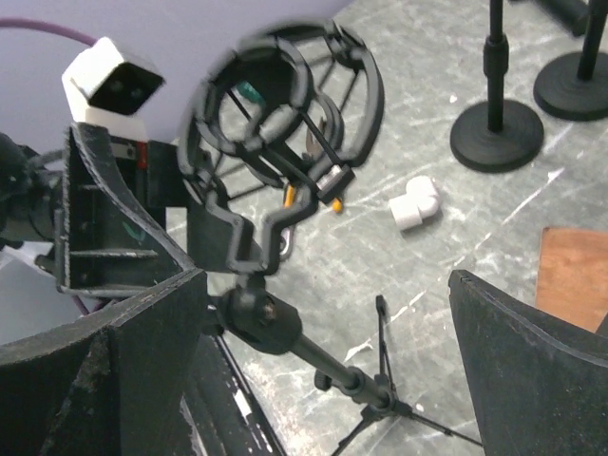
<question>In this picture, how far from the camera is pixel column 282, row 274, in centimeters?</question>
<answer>52.0 centimeters</answer>
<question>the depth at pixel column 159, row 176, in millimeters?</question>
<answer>314 millimeters</answer>
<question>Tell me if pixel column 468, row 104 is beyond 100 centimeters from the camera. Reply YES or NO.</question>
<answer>NO</answer>
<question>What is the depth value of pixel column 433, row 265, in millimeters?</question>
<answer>448 millimeters</answer>
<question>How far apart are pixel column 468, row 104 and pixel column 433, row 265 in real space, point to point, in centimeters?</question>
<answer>24.0 centimeters</answer>
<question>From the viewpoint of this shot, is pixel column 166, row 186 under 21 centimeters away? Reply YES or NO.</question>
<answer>NO</answer>
